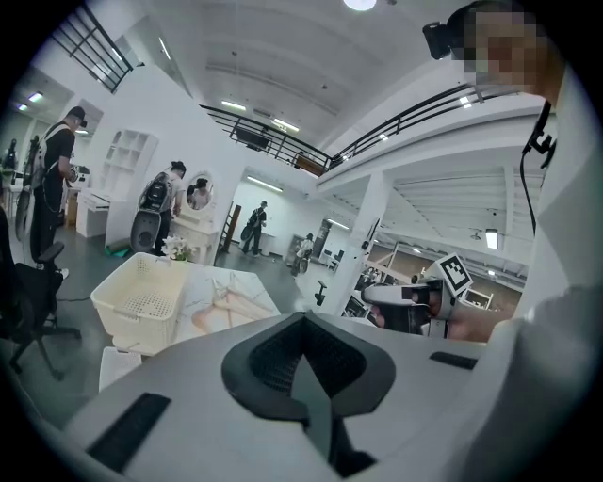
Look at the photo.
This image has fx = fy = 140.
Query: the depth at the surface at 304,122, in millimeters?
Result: 5092 mm.
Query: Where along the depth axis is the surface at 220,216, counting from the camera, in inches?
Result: 83.4 in.
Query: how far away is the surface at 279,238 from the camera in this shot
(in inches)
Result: 193.4 in.
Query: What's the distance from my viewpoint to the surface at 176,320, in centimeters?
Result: 39.5 cm.
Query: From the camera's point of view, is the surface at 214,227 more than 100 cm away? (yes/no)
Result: Yes.
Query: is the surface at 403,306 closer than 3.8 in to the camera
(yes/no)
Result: No.
